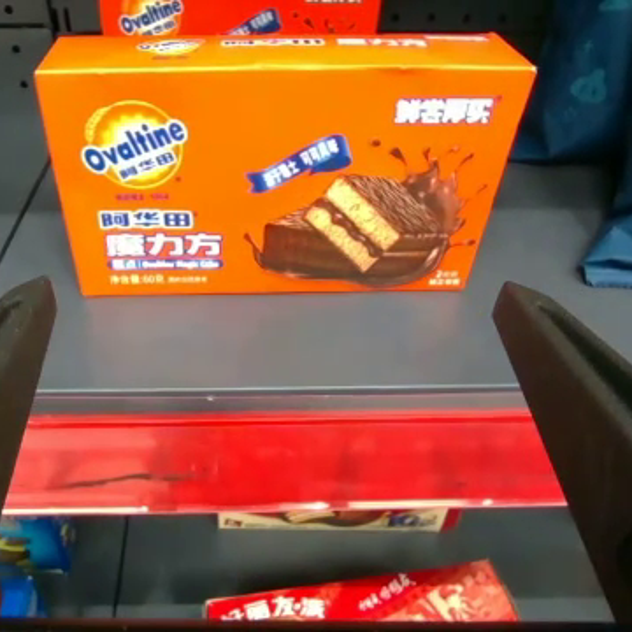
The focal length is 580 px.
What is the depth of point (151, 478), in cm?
22.9
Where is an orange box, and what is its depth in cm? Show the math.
Pixel: (281, 164)
Edge pixels: (54, 166), (505, 163)
Size in the image = sqrt((505 - 54)**2 + (166 - 163)**2) = 451 px
Physical size ~ 18.4 cm
Depth = focal length * physical size / size in the image = 580 * 18.4 / 451 = 23.7 cm
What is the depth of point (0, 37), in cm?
42.5
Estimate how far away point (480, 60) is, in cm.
21.4
